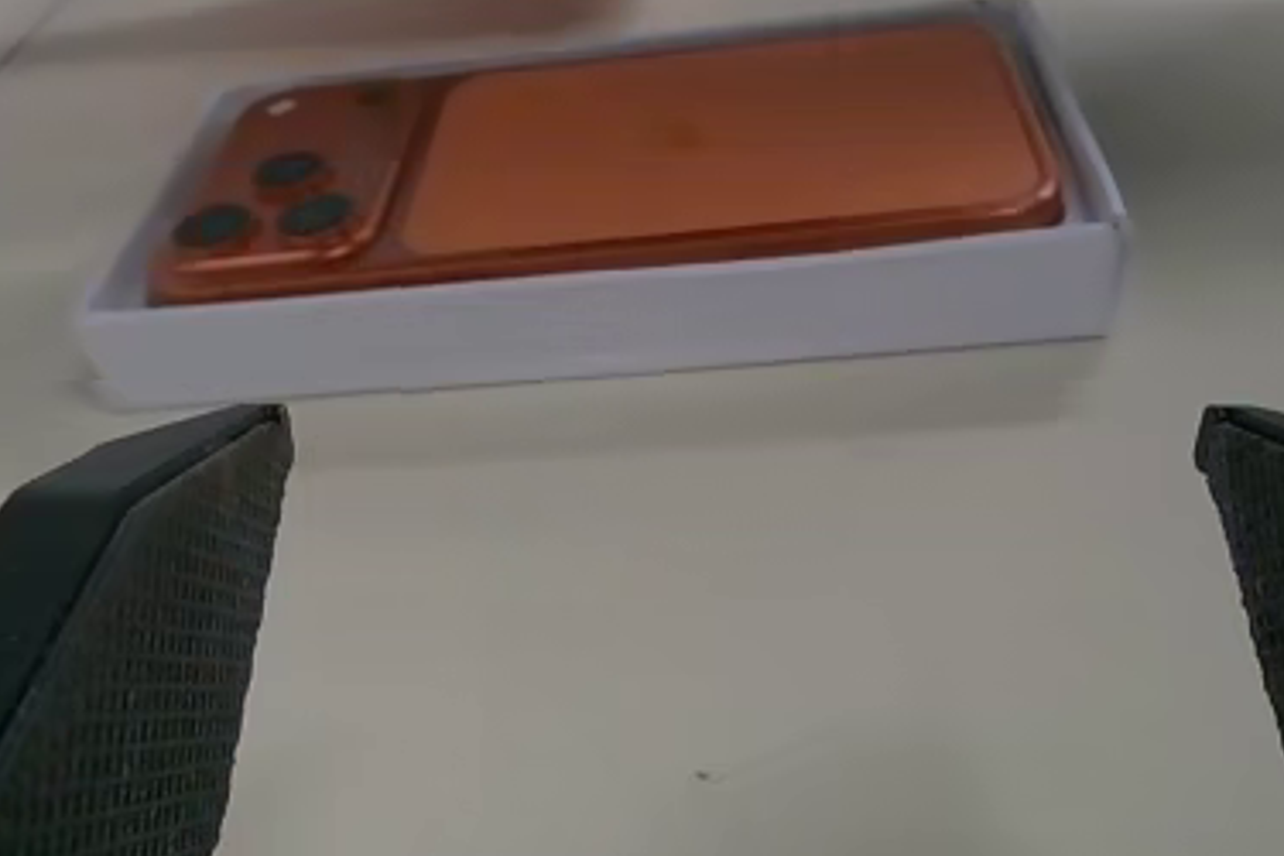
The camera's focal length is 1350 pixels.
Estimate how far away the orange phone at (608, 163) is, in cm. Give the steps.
Real span ≈ 15.8 cm
Edge pixels: (178, 212), (1039, 115)
Apparent span = √((1039 − 178)² + (212 − 115)²) = 866 px
Depth = focal length × real span ÷ apparent span = 1350 × 15.8 ÷ 866 = 24.6 cm
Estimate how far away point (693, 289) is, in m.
0.218
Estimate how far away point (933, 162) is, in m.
0.229
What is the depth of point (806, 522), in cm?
19.4
